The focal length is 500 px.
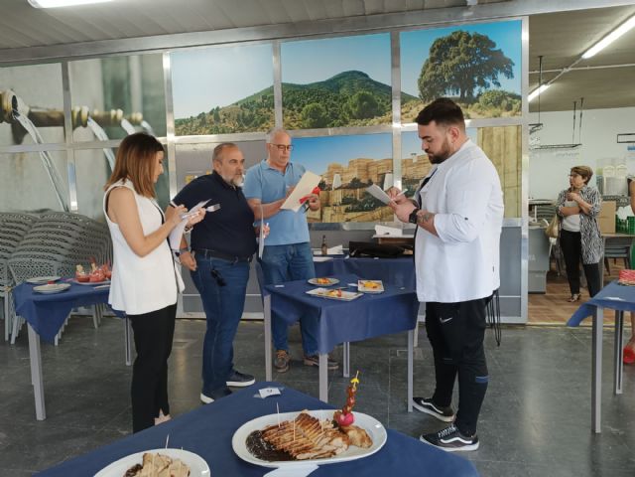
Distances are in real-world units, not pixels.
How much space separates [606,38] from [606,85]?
4945mm

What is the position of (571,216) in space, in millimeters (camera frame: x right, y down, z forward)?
(3299, -291, 6473)

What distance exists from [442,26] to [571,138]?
1117 cm

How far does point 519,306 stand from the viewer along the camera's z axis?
550 cm

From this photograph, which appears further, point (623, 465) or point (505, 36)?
point (505, 36)

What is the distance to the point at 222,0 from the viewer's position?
508 cm

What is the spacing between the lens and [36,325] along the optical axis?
3.16 metres

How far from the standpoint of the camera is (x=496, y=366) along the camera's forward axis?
164 inches

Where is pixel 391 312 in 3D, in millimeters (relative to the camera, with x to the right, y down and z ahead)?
(449, 449, 3023)

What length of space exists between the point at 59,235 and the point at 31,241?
28 centimetres

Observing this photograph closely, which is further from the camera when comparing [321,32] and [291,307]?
[321,32]

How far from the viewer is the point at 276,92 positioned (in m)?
5.88

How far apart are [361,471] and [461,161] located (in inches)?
72.5

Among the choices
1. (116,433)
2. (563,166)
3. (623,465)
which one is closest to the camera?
(623,465)

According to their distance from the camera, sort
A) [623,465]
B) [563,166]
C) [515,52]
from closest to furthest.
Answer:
[623,465] < [515,52] < [563,166]

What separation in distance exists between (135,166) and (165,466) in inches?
71.0

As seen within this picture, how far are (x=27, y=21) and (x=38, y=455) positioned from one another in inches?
193

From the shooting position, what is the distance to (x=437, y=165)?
2.73 meters

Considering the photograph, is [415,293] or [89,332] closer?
[415,293]

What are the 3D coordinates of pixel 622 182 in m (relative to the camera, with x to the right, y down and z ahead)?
(8.12, -1.49, 13.23)

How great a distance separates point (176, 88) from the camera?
20.0ft

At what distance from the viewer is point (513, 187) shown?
5.48 metres

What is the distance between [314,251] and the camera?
203 inches
